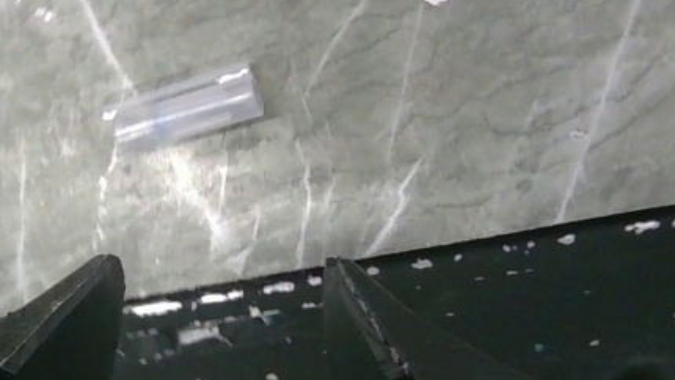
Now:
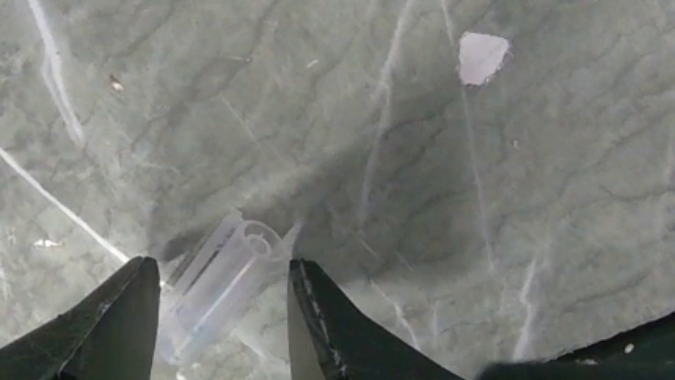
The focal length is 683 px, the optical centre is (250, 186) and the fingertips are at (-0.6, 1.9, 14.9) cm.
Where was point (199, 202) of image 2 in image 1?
[194, 23]
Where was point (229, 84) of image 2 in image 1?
out of view
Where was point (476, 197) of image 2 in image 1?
[399, 93]
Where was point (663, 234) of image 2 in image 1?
[510, 168]
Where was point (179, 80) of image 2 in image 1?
out of view
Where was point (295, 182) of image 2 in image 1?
[275, 34]
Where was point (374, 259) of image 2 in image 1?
[306, 120]
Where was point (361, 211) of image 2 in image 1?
[314, 75]
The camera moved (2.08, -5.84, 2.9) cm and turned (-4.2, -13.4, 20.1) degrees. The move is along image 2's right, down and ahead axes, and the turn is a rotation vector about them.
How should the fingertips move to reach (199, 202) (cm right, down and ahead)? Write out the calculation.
Match in image 1: (194, 23)
Lens distortion: small
Corrected for the turn = (194, 23) rotated by (4.2, 13.4, -20.1) degrees = (289, -28)
Disparity in y = -28 - 202 = -230 px
Pixels from centre = -28 - 186 = -214 px
Depth = (focal length * move down - pixels from centre * move ahead) / disparity = (683 * (-5.84) - (-214) * 2.9) / (-230) = (-3988.72 - (-620.6)) / (-230) = -3368.12 / (-230) = 14.6 cm
Right of the camera = (x - centre x) * depth / focal length = (199 - 250) * 14.6 / 683 = -1.1 cm
Down from the camera = (y - centre y) * depth / focal length = (202 - 186) * 14.6 / 683 = 0.3 cm
From the fingertips = (right, down, depth) - fingertips = (-1.1, 0.3, 14.6) - (-0.6, 1.9, 14.9) = (-0.5, -1.6, -0.3) cm
Would closing now pinch that exact spot? maybe
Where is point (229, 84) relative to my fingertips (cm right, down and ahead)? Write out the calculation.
Match in image 1: out of view, so can't triangulate
Depth by eye ≈ 13.2 cm
Right of the camera = (x - centre x) * depth / focal length = (229 - 250) * 13.2 / 683 = -0.4 cm
Down from the camera = (y - centre y) * depth / focal length = (84 - 186) * 13.2 / 683 = -2.0 cm
From the fingertips = (right, down, depth) - fingertips = (-0.4, -2.0, 13.2) - (-0.6, 1.9, 14.9) = (0.2, -3.9, -1.7) cm
Would closing now pinch that exact spot? no
